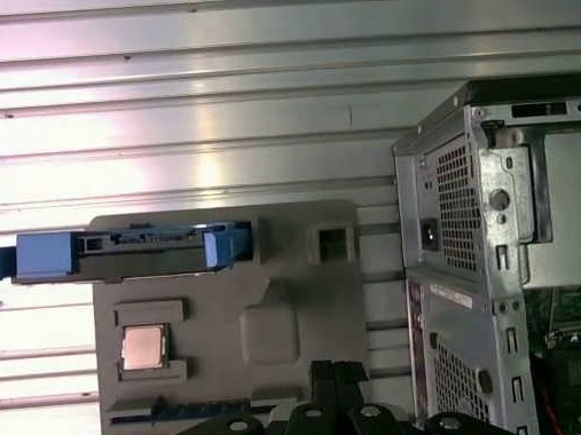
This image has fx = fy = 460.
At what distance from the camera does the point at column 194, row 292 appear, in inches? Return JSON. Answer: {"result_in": 15}
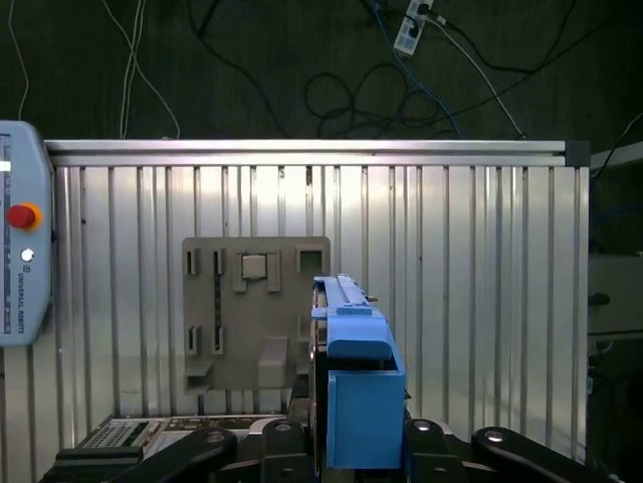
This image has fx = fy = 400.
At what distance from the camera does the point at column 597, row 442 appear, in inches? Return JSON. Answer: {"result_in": 59}
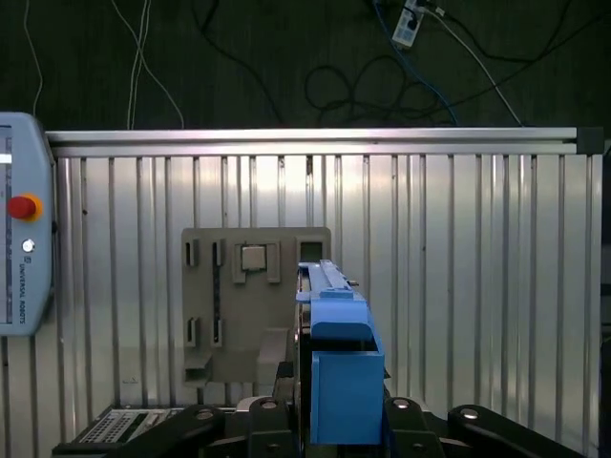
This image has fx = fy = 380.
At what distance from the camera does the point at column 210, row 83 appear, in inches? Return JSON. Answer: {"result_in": 54}
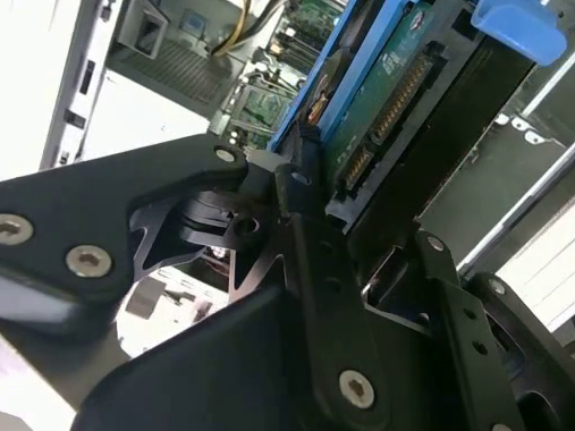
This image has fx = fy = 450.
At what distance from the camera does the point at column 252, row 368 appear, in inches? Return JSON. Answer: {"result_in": 3}
